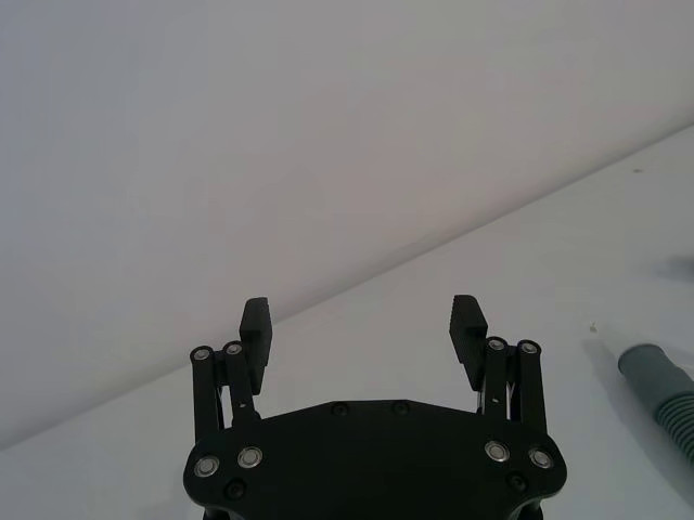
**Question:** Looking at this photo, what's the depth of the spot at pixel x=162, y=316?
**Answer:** Approximately 345 mm

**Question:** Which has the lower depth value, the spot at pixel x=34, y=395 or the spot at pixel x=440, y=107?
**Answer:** The spot at pixel x=34, y=395

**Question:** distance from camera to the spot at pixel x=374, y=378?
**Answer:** Approximately 310 mm

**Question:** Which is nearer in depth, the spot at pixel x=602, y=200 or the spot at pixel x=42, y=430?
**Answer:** The spot at pixel x=42, y=430

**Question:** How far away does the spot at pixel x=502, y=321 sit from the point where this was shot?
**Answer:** Approximately 328 mm

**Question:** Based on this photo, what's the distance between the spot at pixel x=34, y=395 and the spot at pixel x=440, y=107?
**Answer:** Approximately 406 mm

